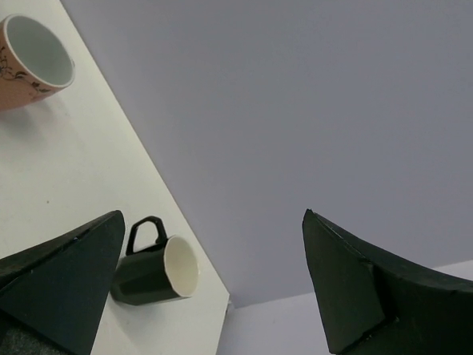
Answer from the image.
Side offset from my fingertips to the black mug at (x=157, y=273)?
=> Left 7.8cm.
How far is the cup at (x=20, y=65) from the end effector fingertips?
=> ~27.8cm.
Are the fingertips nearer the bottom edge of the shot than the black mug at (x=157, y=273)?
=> No.
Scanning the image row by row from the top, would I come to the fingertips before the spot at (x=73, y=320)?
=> Yes.
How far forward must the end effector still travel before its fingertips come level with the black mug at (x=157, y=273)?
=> ~8.1cm.
